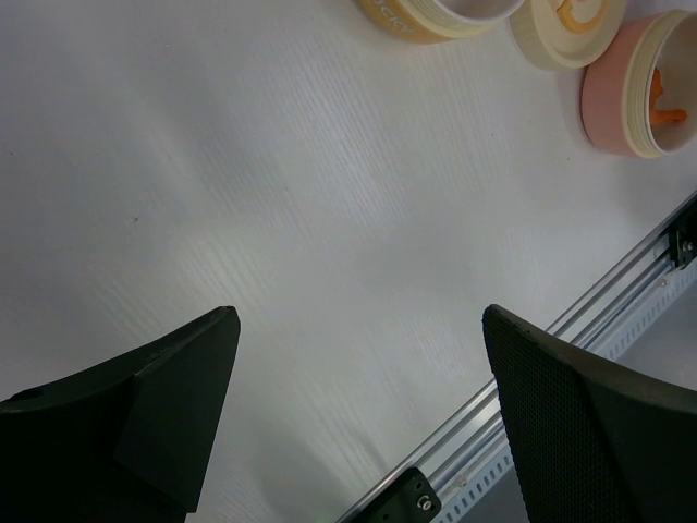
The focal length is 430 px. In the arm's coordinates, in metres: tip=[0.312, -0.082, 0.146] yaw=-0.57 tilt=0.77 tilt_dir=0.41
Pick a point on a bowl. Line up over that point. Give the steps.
Bowl: at (659, 43)
Going straight down, the gripper lands at: (258, 246)
Offset right in the picture ≈ 0.305 m
Offset up in the picture ≈ 0.135 m
Picture right, in the arm's axes = (cos(yaw), sin(yaw)) = (cos(-0.57), sin(-0.57)) = (0.842, -0.540)
Picture up, in the arm's axes = (-sin(yaw), cos(yaw)) = (0.540, 0.842)
Move = offset right × picture right + offset up × picture up = 0.305 × (0.842, -0.540) + 0.135 × (0.540, 0.842) = (0.330, -0.051) m
Target = tip + move = (0.312, -0.082) + (0.330, -0.051) = (0.642, -0.133) m
Length of the move = √(0.330² + (-0.051)²) = 0.334 m
Lined up to begin with (within 0.02 m)? 0.334 ≥ 0.02, so no
